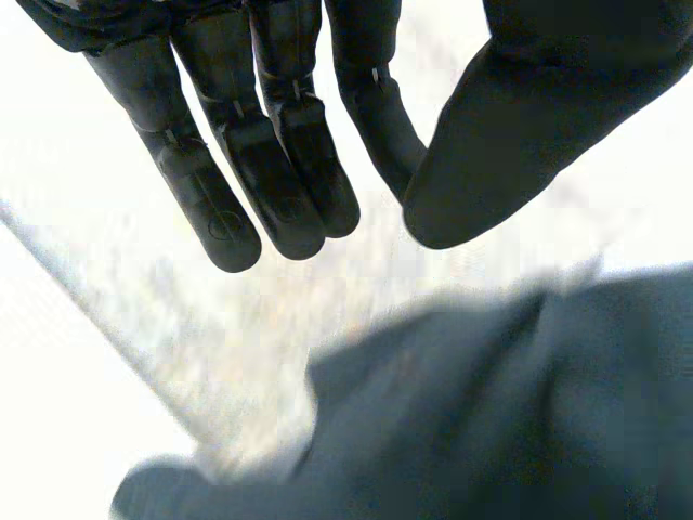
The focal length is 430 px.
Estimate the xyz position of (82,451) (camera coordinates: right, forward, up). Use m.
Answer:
(-0.336, 0.534, -0.238)

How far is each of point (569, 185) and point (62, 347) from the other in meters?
0.712

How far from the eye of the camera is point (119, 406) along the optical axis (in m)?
0.534

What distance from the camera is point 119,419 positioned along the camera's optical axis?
1.753ft

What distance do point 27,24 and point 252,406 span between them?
0.593m

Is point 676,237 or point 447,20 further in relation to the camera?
point 447,20

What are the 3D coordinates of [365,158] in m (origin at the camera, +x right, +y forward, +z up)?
(0.024, 0.579, 0.143)

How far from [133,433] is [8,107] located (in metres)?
0.458

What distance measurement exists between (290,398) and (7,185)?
0.467 m

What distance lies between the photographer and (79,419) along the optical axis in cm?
53.5

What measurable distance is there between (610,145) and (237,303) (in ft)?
1.848

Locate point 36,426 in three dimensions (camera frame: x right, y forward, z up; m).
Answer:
(-0.394, 0.533, -0.206)

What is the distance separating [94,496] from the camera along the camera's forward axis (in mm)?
532

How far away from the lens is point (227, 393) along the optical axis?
1.843 ft

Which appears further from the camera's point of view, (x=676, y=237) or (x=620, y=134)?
(x=620, y=134)

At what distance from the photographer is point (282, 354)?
0.566m

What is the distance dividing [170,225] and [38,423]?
29.8 centimetres

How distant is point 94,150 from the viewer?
0.562m

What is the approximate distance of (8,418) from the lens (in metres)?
0.530

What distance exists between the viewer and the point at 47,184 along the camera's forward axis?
1.828ft
